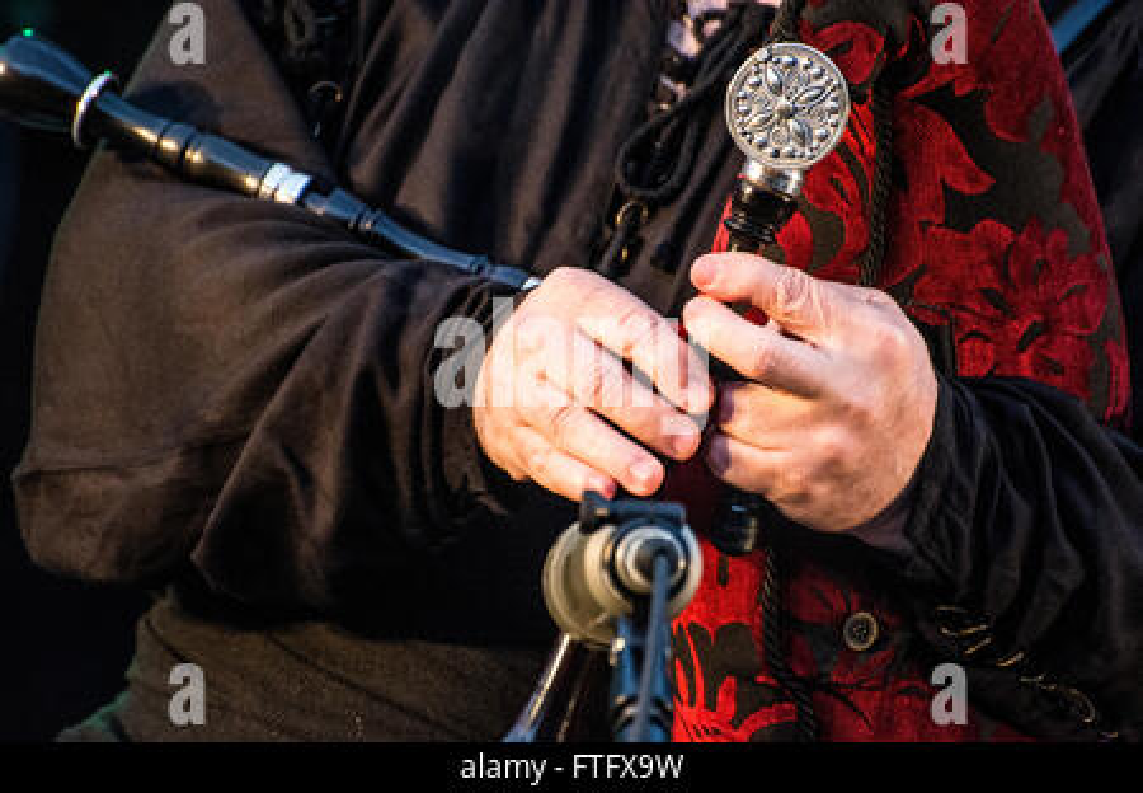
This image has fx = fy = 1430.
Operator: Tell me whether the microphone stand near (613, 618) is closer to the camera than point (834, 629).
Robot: yes
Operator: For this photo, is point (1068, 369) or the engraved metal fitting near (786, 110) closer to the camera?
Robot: the engraved metal fitting near (786, 110)
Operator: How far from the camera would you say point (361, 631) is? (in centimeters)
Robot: ~81.0 centimetres
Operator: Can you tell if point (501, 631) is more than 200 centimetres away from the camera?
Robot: no
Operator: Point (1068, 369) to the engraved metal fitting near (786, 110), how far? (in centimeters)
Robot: ~22.6 centimetres
